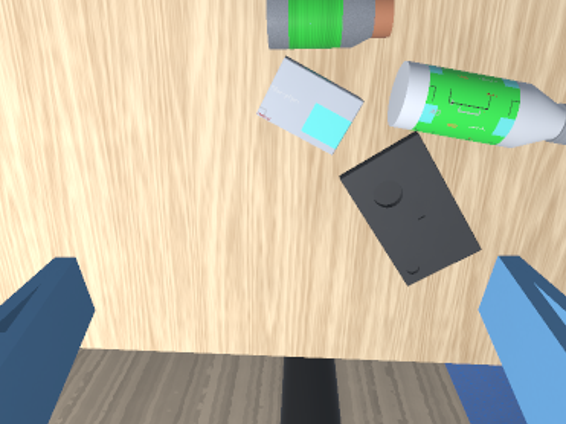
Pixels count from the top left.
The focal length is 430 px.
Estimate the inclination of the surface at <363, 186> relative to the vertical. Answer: Around 90°.
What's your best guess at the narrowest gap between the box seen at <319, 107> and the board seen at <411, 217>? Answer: Around 2.6 centimetres.
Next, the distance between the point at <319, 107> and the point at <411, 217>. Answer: Around 13.0 centimetres.
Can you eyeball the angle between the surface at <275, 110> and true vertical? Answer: Around 90°.
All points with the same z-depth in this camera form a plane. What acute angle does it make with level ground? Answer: Around 23°.
